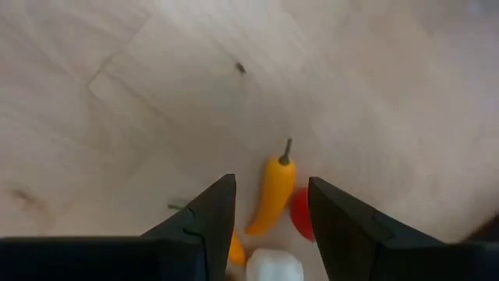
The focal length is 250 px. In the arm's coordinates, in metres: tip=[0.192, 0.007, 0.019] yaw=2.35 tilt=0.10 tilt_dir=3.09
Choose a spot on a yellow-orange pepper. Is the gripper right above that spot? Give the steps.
Yellow-orange pepper: pixel (272, 194)
Where the gripper would land: (267, 162)
Error right in the image ~ 0.002 m
Error up in the image ~ -0.016 m
Image right, in the arm's axes = (cos(yaw), sin(yaw)) = (cos(2.35), sin(2.35)) = (-0.703, 0.711)
Image up, in the arm's axes = (-sin(yaw), cos(yaw)) = (-0.711, -0.703)
Move = error right * image right + error up * image up = 0.002 * (-0.703, 0.711) + (-0.016) * (-0.711, -0.703) = (0.010, 0.013) m
New position = tip + move = (0.192, 0.007) + (0.010, 0.013) = (0.202, 0.020) m
Length of the move = sqrt(0.010**2 + 0.013**2) = 0.016 m
Lined up (within 0.02 m)? 0.016 < 0.02, so yes
